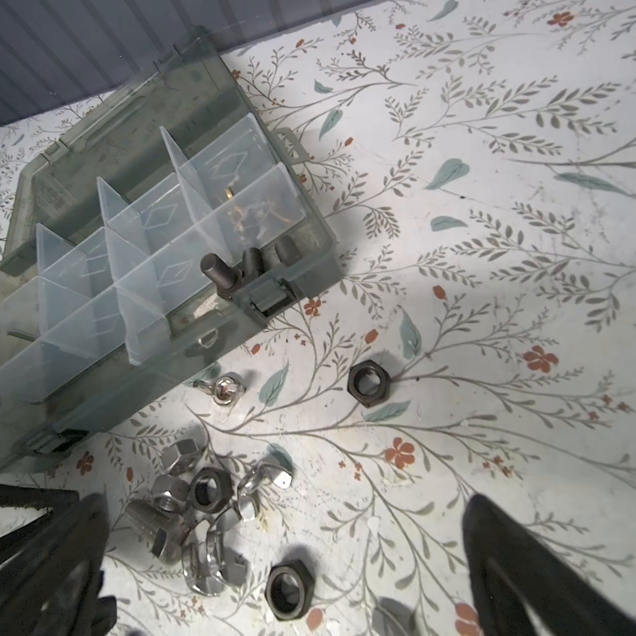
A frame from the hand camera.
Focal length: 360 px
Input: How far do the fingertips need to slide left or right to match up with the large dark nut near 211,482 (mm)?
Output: left by 54
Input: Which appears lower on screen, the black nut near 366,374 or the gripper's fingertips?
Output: the gripper's fingertips
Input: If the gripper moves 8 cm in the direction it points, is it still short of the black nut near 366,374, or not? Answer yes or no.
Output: yes
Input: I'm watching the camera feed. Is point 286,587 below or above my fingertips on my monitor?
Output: below
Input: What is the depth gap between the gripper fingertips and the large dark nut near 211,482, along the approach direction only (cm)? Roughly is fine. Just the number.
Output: 11
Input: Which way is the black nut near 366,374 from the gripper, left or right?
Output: right
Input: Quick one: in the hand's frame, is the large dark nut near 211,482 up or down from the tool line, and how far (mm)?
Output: down by 116
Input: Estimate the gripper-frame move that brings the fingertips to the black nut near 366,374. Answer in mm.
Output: right by 48, down by 46, forward by 124
